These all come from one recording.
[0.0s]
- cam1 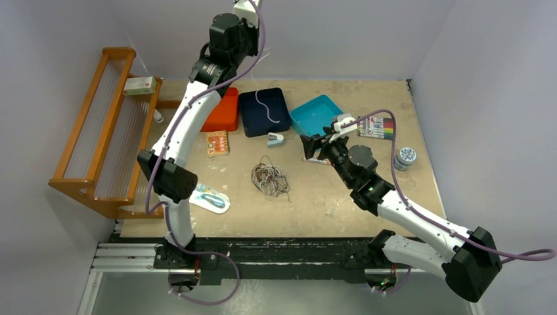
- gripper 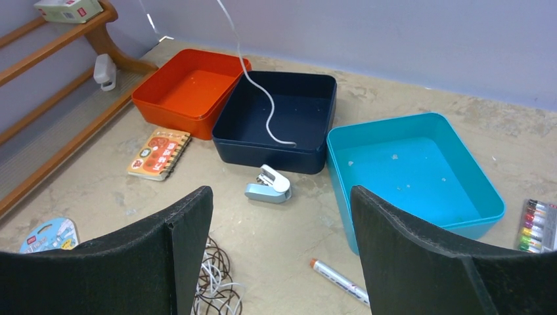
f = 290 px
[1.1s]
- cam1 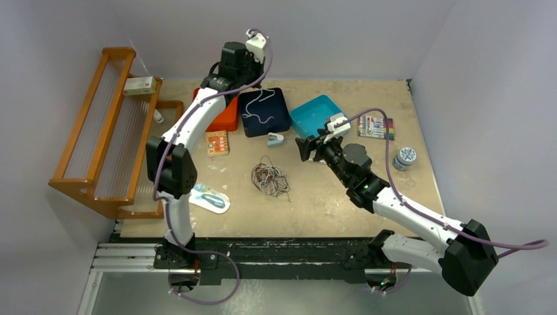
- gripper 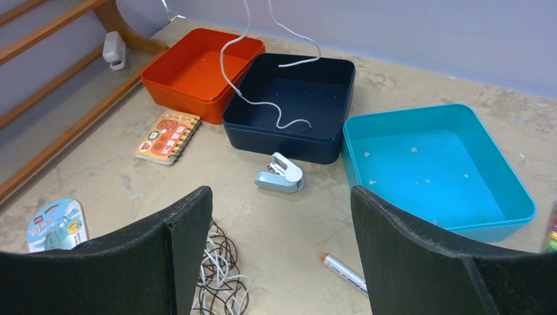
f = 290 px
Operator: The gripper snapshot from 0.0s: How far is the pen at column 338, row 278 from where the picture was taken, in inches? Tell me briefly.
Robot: Looks like 13.7 in.
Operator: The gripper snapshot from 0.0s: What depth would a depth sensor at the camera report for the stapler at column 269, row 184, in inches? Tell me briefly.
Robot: Somewhere near 17.1 in.
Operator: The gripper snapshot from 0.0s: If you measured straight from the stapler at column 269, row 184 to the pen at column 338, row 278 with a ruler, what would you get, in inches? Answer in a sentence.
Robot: It comes to 6.5 in.
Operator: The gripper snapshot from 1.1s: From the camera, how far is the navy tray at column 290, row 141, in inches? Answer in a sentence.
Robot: I'd say 16.5 in.
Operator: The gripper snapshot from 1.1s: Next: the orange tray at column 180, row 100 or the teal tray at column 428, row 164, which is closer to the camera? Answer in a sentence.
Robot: I'd say the teal tray.
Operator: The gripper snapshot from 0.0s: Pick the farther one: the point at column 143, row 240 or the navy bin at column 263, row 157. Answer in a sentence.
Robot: The navy bin at column 263, row 157, it's more distant.
